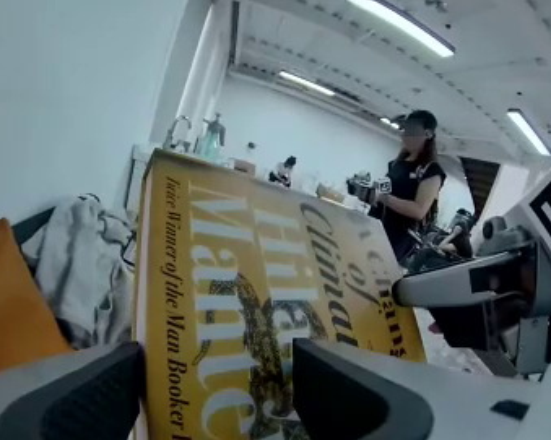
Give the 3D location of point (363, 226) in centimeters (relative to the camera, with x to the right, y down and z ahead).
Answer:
(6.0, 0.4, 17.0)

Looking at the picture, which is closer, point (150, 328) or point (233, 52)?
point (150, 328)

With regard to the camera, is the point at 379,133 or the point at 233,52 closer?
the point at 233,52

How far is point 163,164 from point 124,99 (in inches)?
38.19

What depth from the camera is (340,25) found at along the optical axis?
8.701ft

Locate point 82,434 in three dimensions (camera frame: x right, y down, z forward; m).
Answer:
(-0.045, 0.056, 0.037)

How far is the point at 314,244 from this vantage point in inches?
5.24

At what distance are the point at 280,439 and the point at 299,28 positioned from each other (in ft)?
13.739

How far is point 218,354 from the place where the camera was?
0.083 metres

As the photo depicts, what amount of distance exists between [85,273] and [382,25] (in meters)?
3.635

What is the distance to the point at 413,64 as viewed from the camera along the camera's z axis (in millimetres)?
2989

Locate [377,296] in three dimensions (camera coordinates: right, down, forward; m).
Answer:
(0.065, 0.047, 0.151)

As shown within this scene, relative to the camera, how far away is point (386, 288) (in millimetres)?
162

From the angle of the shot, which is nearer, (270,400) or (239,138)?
(270,400)

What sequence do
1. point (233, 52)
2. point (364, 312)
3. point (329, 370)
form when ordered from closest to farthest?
point (329, 370) < point (364, 312) < point (233, 52)

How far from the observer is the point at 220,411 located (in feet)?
0.243

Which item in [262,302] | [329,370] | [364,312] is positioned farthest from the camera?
[364,312]

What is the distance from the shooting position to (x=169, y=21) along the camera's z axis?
0.953 meters

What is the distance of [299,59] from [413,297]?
16.266 ft

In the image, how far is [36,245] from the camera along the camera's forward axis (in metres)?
0.370

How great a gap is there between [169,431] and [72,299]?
52.0cm

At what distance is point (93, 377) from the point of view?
0.045 meters

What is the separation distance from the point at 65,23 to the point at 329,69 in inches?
185.88
